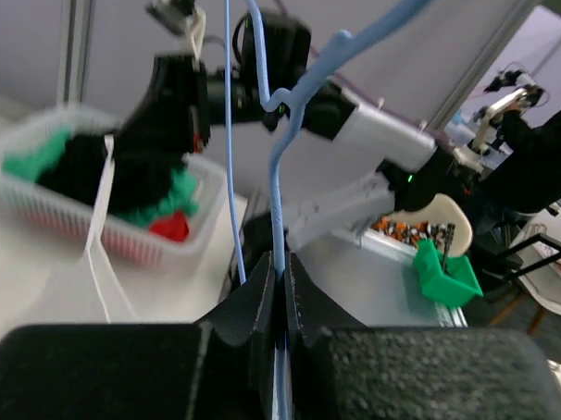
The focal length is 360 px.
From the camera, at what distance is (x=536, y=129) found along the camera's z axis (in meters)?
1.693

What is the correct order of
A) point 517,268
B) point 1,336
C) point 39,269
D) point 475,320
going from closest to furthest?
point 1,336, point 39,269, point 517,268, point 475,320

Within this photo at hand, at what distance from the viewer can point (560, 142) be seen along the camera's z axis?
158.5 cm

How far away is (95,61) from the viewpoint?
0.777 m

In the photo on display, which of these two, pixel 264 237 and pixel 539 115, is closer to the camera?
pixel 264 237

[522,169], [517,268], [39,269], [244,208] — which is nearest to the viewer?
[39,269]

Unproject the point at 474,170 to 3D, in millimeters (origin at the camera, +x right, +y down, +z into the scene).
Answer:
(1073, -217, 1989)

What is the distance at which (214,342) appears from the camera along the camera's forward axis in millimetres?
39

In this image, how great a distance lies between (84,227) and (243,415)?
1.906 ft

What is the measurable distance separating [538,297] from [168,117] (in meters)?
2.494

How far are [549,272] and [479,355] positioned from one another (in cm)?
259.4

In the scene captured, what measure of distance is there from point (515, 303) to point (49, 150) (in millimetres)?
2577

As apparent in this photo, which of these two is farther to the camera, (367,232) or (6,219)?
(367,232)

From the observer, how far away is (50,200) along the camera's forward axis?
0.519 meters

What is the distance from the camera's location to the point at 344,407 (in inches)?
1.23

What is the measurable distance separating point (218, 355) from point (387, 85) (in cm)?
79.5

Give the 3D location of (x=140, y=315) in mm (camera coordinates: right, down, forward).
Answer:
(-213, 161, 547)

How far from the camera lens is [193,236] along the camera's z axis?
2.178 feet

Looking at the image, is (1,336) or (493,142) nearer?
(1,336)

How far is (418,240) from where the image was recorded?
140.6 centimetres

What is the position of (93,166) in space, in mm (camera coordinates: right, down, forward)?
(-295, -69, 575)

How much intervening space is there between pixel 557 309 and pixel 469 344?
272.4 centimetres

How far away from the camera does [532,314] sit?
102.34 inches
